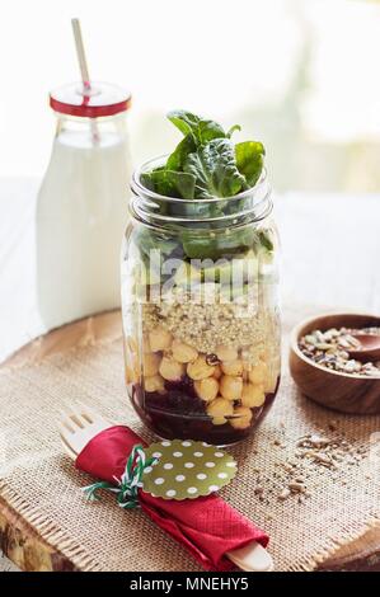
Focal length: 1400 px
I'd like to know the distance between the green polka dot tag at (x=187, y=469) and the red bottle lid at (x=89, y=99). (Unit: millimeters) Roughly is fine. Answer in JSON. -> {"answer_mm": 237}
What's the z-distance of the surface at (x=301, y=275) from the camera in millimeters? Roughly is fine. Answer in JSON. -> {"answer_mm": 954}
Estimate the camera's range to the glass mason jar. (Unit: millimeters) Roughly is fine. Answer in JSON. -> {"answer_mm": 683}
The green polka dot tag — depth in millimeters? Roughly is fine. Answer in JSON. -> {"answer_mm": 694}
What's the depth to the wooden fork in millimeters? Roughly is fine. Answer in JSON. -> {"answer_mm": 738}
